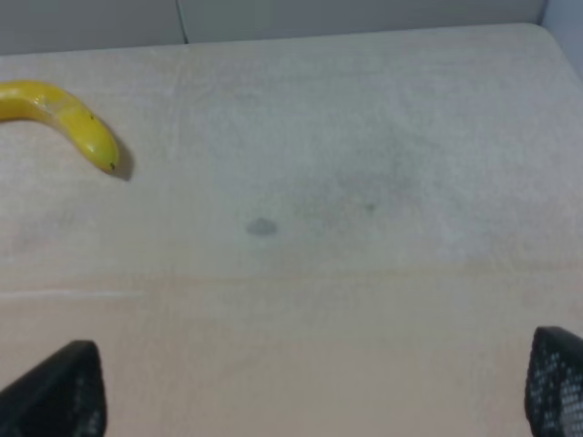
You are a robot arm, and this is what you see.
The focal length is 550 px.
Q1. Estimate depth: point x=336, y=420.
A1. It's 0.350 m away.

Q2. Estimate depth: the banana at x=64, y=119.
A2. It's 0.508 m away.

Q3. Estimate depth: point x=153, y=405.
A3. It's 0.363 m away.

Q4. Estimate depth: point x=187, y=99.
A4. It's 0.590 m away.

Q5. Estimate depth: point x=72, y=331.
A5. It's 0.402 m away.

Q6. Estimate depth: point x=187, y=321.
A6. It's 0.403 m away.

